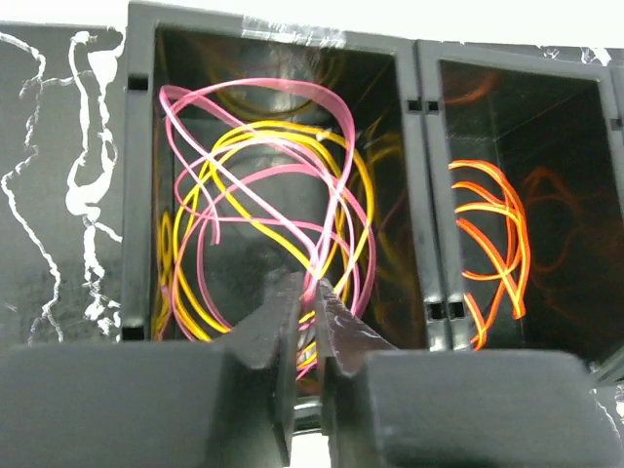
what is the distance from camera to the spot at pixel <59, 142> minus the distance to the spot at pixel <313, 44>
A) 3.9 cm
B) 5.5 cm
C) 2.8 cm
A)
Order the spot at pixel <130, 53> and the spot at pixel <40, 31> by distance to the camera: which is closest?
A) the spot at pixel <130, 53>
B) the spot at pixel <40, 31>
A)
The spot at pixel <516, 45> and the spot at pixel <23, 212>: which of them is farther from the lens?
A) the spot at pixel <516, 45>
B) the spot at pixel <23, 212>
A)
